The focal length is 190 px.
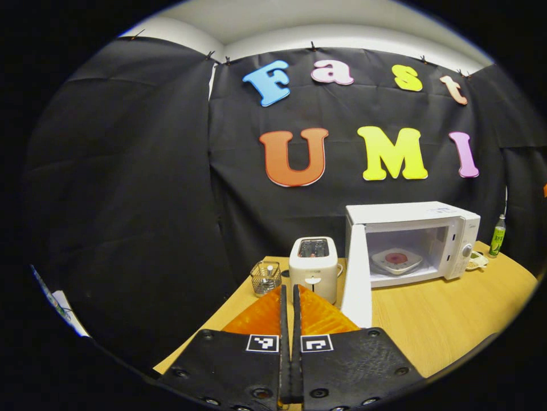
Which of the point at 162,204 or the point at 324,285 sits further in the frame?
the point at 162,204

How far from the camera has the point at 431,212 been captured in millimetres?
394

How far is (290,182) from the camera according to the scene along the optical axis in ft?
2.656

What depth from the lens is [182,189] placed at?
69.0cm

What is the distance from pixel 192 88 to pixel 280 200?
30.78 inches

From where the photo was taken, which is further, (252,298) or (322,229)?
(322,229)

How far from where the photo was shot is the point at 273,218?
0.834m

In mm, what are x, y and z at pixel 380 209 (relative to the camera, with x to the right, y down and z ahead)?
(363, 13, 541)

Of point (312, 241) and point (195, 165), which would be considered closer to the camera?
point (312, 241)

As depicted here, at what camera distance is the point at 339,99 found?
2.414 feet

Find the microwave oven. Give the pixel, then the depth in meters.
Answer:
(416, 240), 0.522 meters

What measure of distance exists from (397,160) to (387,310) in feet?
2.443

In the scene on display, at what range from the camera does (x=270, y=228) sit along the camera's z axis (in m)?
0.842

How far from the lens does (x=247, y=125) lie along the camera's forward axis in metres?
0.818

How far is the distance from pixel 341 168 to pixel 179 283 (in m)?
0.930

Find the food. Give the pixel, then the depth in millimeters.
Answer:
[396,259], 490 millimeters

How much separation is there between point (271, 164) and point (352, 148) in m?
0.389

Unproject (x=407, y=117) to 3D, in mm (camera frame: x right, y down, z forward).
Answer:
(679, -536, 651)

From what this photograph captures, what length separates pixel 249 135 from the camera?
2.695 ft
